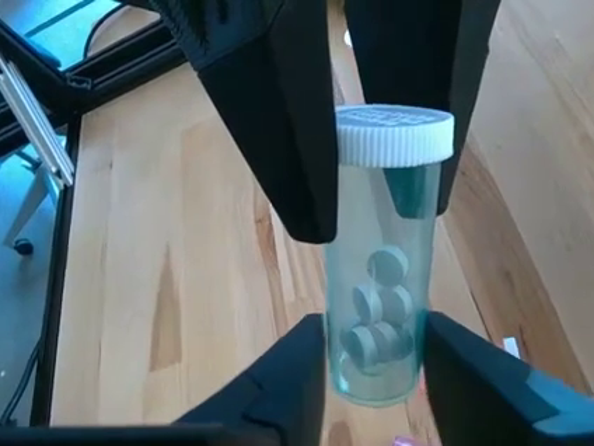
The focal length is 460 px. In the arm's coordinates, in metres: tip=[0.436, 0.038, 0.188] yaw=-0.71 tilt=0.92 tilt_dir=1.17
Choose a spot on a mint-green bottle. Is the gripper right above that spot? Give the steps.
Mint-green bottle: at (378, 267)
Going straight down, the gripper lands at: (381, 329)
Offset right in the image ≈ 0.005 m
Offset up in the image ≈ 0.007 m
Image right, in the arm's axes = (cos(yaw), sin(yaw)) = (cos(-0.71), sin(-0.71)) = (0.758, -0.652)
Image up, in the arm's axes = (-sin(yaw), cos(yaw)) = (0.652, 0.758)
Move = offset right × image right + offset up × image up = 0.005 × (0.758, -0.652) + 0.007 × (0.652, 0.758) = (0.008, 0.002) m
Target = tip + move = (0.436, 0.038) + (0.008, 0.002) = (0.444, 0.040) m
Length of the move = √(0.008² + 0.002²) = 0.008 m
Lined up (within 0.02 m)? 0.008 < 0.02, so yes
